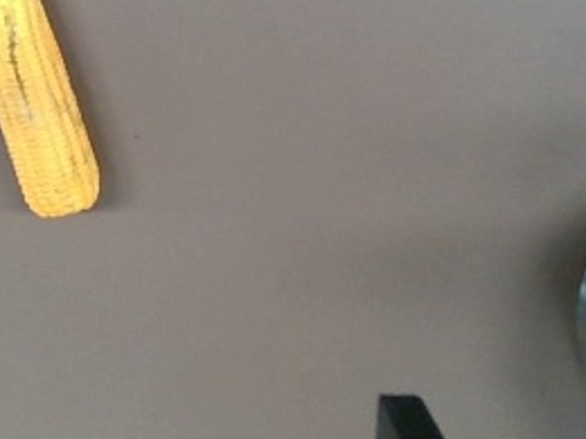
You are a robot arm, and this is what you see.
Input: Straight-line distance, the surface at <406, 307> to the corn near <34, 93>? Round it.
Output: approx. 28 centimeters
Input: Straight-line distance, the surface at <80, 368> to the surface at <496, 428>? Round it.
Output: approx. 29 centimeters
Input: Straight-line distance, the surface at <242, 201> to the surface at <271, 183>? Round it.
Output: approx. 2 centimeters
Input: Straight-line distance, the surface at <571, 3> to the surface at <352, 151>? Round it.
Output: approx. 17 centimeters
